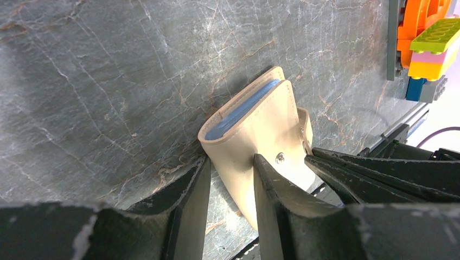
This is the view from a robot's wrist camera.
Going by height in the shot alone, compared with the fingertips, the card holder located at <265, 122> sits higher.
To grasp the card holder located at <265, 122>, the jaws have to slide right.
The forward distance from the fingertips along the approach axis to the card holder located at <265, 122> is 1.5 centimeters.
